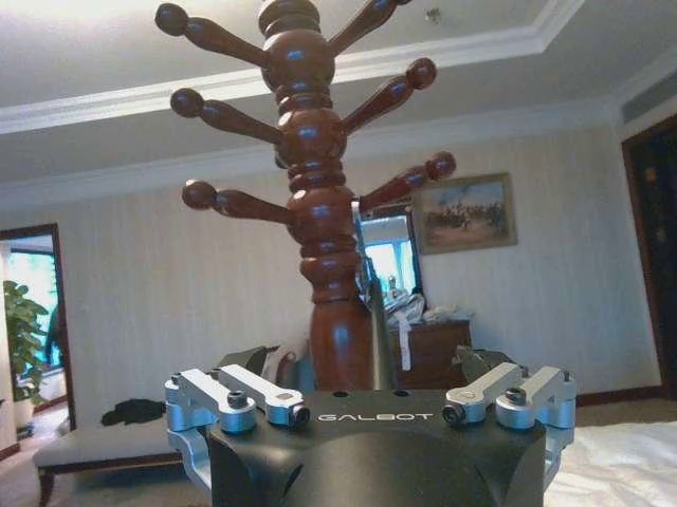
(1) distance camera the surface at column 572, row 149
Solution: About 137.7 inches.
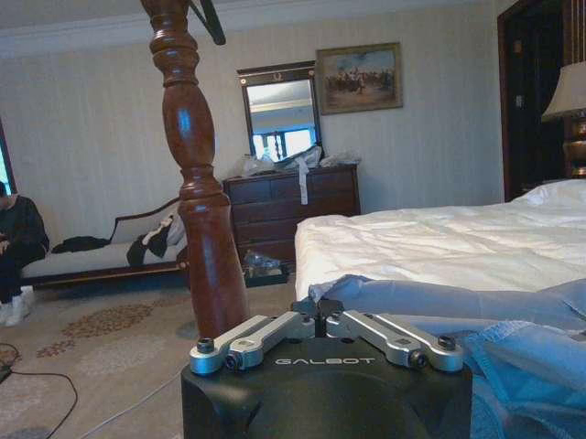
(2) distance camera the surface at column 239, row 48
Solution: About 135.6 inches.
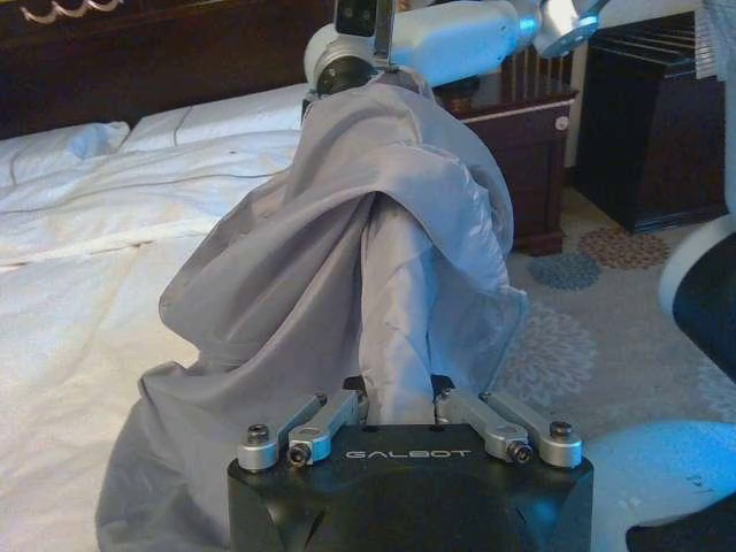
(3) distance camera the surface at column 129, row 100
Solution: About 69.0 inches.
